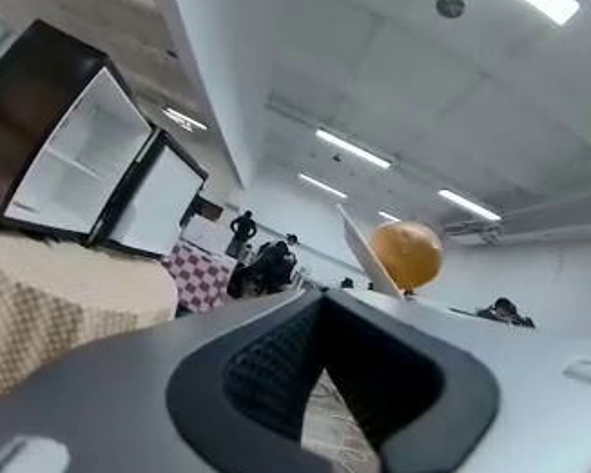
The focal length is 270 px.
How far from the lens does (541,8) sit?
2.625ft

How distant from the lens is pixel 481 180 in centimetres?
414.4

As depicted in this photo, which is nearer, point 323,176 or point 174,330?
point 174,330

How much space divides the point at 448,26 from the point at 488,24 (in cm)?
39.2

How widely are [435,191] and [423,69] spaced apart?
3.147m

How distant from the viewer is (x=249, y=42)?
2557mm

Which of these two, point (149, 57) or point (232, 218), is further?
point (232, 218)

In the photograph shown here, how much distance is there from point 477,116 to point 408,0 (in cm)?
183.6

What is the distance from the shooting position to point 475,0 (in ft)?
4.783

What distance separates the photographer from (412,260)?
213 mm

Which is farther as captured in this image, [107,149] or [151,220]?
[151,220]

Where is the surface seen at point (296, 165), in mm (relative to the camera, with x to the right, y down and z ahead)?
(4, -1723, 6582)

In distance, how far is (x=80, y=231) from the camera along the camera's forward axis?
762mm

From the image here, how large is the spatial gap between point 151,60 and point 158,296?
552.5 cm

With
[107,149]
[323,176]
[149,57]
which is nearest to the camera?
[107,149]

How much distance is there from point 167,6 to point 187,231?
175.4 centimetres

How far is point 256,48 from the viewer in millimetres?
2799

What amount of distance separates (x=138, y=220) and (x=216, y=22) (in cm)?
195.1

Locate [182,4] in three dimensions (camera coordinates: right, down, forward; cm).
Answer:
(-82.7, -148.8, 135.4)

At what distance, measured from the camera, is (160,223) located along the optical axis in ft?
3.455

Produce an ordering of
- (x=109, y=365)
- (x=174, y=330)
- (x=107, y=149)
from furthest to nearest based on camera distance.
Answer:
1. (x=107, y=149)
2. (x=174, y=330)
3. (x=109, y=365)

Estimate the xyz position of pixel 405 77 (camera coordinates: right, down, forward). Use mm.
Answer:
(1338, -1903, 2760)

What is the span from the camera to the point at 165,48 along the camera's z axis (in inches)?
152.69
